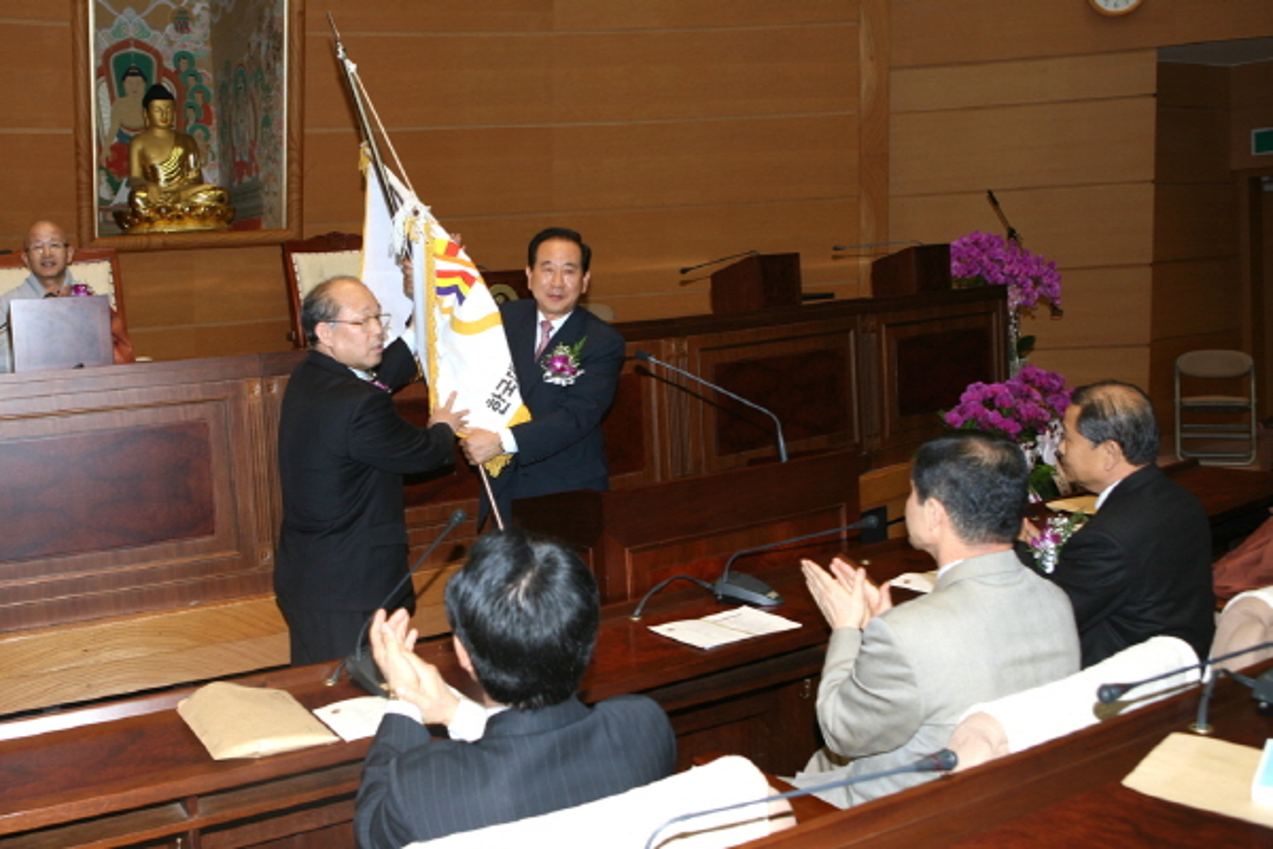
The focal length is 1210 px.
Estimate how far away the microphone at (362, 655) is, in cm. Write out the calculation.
Edges: (455, 510), (333, 685)
True size parallel to the image plane ≈ 39.3 cm
Size in pixels = √((455 − 333)² + (685 − 510)²) = 213 px
Depth = focal length × true size ÷ size in pixels = 1210 × 39.3 ÷ 213 = 223.3 cm
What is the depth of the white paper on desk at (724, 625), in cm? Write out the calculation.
Edges: (649, 628), (801, 625)
True size parallel to the image plane ≈ 32.0 cm
Size in pixels = √((801 − 649)² + (628 − 625)²) = 152 px
Depth = focal length × true size ÷ size in pixels = 1210 × 32.0 ÷ 152 = 254.7 cm
